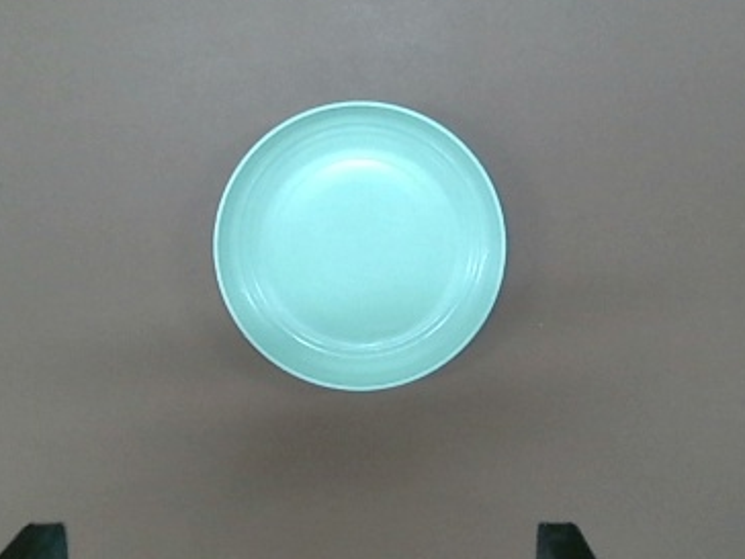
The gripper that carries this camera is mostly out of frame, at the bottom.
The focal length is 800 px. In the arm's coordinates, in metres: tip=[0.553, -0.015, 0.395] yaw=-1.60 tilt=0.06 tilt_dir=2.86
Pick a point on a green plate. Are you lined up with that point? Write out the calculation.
Green plate: at (359, 220)
Spot straight below the gripper: (348, 247)
Gap right in the image ~ 0.008 m
Gap up in the image ~ 0.019 m
Image right, in the arm's axes = (cos(yaw), sin(yaw)) = (cos(-1.60), sin(-1.60)) = (-0.029, -1.000)
Image up, in the arm's axes = (-sin(yaw), cos(yaw)) = (1.000, -0.029)
Move = gap right * image right + gap up * image up = 0.008 * (-0.029, -1.000) + 0.019 * (1.000, -0.029) = (0.019, -0.009) m
Target = tip + move = (0.553, -0.015) + (0.019, -0.009) = (0.572, -0.024) m
Length of the move = sqrt(0.019**2 + (-0.009)**2) = 0.021 m
Lined up (within 0.02 m)? 0.021 >= 0.02, so no
